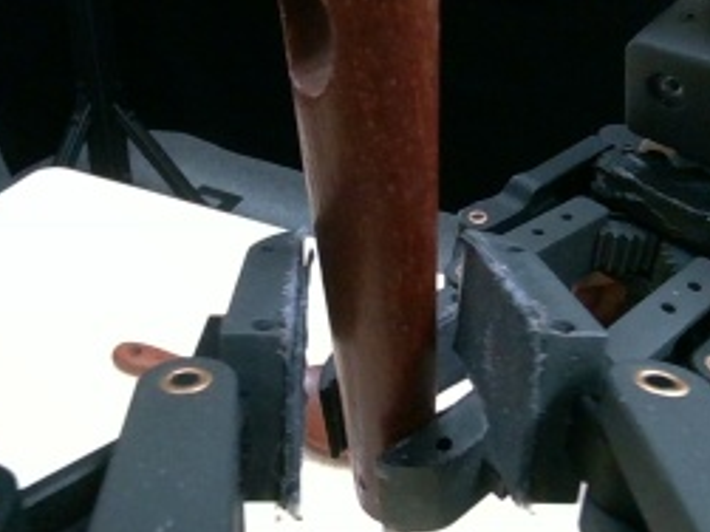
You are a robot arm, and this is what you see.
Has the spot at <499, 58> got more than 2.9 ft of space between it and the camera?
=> yes
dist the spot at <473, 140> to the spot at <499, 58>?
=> 0.7 ft
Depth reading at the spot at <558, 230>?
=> 0.5 ft
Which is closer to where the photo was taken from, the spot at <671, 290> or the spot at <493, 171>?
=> the spot at <671, 290>
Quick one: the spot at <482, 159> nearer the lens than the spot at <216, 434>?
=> no
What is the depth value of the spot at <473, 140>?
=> 4.7 ft
